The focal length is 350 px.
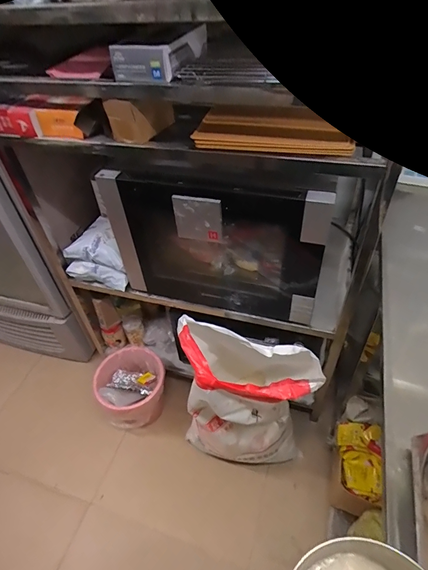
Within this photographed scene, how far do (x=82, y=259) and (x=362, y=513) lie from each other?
112.3 cm

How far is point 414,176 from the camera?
120.0 centimetres

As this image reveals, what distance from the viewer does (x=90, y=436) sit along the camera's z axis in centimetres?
219.3

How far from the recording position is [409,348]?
757 mm

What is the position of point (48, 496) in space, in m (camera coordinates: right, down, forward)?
(-0.586, 0.752, 1.253)

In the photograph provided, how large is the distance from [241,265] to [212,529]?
90.6 cm

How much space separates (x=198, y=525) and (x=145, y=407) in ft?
1.44

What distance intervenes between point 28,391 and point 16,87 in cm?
175.9

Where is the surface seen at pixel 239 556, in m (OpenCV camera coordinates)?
(0.081, 0.873, 1.135)

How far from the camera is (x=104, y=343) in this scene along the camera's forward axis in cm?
161.1

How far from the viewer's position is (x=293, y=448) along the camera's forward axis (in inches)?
51.91

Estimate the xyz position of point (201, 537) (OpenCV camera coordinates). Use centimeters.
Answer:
(-4.1, 85.4, 119.1)

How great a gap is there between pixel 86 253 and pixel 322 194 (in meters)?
0.78

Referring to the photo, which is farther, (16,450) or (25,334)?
(16,450)

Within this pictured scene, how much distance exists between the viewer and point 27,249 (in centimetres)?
145.3

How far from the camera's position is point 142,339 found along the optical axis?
157.6 cm

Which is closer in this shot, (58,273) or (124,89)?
(124,89)

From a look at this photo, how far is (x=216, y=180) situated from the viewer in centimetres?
84.9

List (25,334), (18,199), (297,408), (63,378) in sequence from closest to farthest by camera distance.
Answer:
(18,199)
(297,408)
(25,334)
(63,378)

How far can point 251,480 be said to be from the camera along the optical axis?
1303 millimetres

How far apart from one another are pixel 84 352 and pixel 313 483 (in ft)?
3.77

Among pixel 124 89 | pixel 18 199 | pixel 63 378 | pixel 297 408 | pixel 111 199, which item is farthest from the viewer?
pixel 63 378

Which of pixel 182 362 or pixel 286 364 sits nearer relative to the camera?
pixel 286 364
